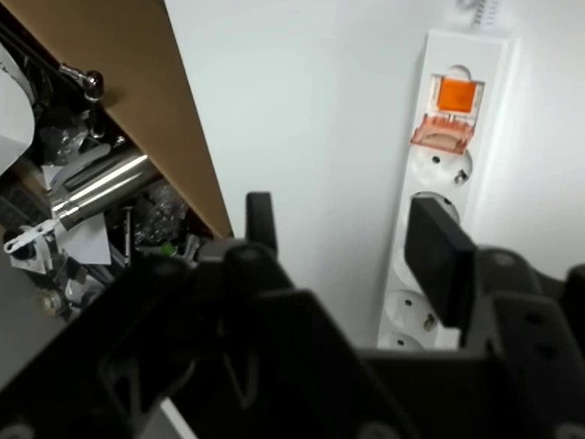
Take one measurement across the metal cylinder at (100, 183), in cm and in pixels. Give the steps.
Actual size ≈ 8.4 cm
Endpoints: (90, 164), (112, 205)
Size in pixels = √((112 − 90)² + (205 − 164)²) = 47 px
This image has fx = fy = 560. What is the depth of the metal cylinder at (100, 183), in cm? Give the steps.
Distance from the camera = focal length × actual size ÷ size in pixels = 560 × 8.4 ÷ 47 = 100.1 cm
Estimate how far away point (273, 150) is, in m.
0.491
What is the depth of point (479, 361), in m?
0.096
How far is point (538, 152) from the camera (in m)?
0.373
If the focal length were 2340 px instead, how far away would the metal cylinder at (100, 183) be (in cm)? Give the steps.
Distance from the camera = focal length × actual size ÷ size in pixels = 2340 × 8.4 ÷ 47 = 418.2 cm
